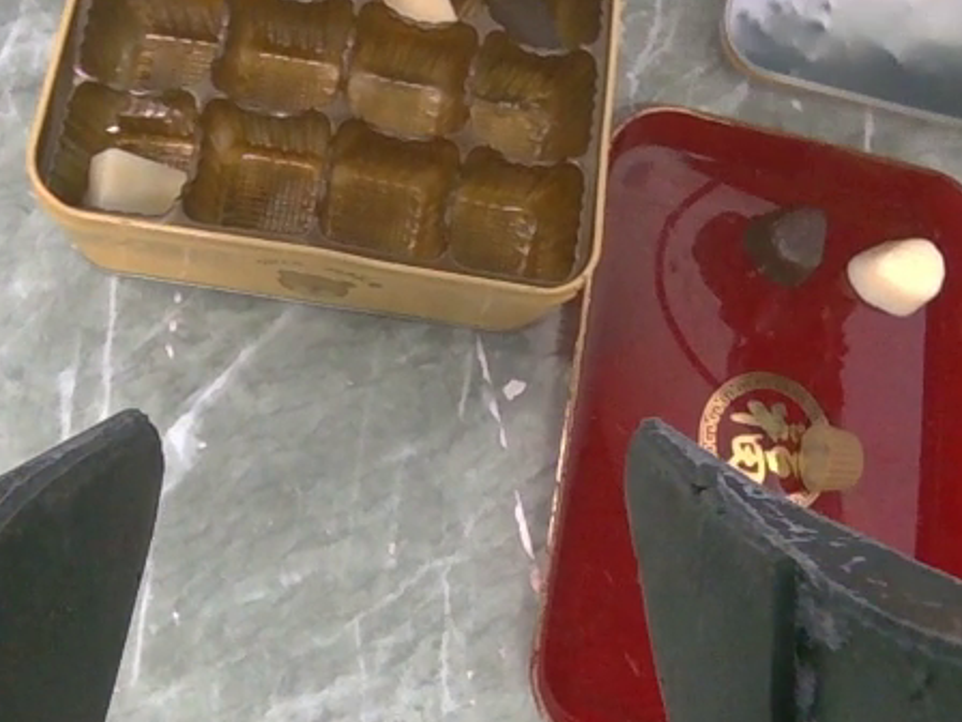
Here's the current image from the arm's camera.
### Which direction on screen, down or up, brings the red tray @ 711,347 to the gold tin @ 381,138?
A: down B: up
B

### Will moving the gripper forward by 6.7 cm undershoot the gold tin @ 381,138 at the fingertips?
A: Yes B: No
A

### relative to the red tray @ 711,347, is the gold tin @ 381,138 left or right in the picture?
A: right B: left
B

